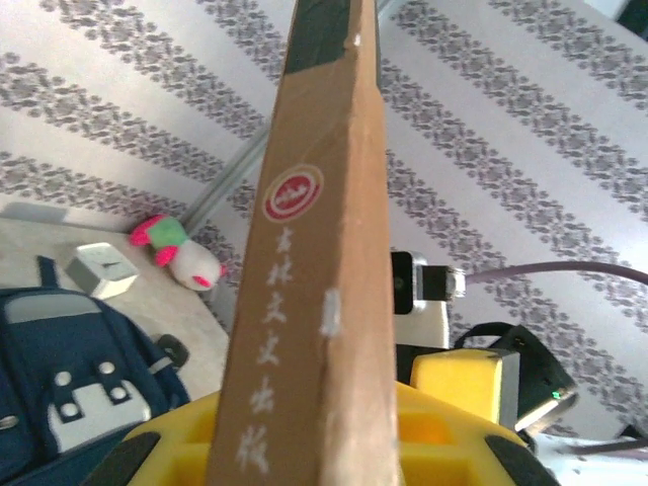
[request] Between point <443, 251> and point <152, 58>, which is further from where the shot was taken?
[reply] Point <443, 251>.
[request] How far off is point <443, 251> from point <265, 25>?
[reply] 53.4 cm.
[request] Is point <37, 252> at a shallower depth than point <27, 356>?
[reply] Nope.
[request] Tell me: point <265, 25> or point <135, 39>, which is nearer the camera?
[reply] Point <135, 39>.
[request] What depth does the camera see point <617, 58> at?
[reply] 70.9 cm.
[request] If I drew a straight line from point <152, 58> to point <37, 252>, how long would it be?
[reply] 34.5 cm.
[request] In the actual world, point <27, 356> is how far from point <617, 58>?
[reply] 99.5 cm.
